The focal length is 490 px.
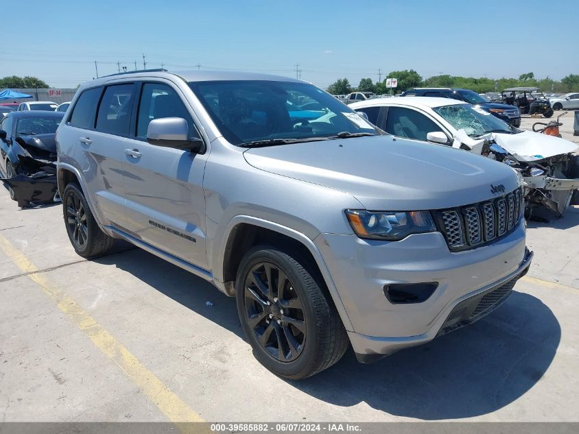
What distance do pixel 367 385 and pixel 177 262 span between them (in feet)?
5.71

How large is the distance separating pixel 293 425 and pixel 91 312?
2.30 meters

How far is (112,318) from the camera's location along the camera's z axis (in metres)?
4.08

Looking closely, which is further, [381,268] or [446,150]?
[446,150]

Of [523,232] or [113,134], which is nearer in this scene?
[523,232]

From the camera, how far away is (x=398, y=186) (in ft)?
8.64

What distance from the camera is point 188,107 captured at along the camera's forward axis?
11.8 feet

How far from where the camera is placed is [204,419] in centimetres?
282

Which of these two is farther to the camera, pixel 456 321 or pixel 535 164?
pixel 535 164

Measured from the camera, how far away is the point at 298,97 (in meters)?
4.13

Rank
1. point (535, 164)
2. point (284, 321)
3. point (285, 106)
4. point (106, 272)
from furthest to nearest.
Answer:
1. point (535, 164)
2. point (106, 272)
3. point (285, 106)
4. point (284, 321)

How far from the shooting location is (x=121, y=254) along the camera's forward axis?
5.76 m

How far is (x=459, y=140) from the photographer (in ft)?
21.7

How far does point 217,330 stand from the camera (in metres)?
3.85

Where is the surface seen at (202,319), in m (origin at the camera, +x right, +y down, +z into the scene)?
(-0.72, 0.85, 4.03)

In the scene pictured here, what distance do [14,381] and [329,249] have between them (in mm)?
2324

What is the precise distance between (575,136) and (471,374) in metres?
17.6

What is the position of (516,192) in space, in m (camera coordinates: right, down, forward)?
(1.51, -0.16, 3.24)

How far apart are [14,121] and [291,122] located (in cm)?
812

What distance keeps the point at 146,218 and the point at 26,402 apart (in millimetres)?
1597

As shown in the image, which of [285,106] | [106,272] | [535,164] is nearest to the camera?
[285,106]

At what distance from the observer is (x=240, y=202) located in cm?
305

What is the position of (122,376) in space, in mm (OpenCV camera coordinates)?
(-1118, 1065, 3259)
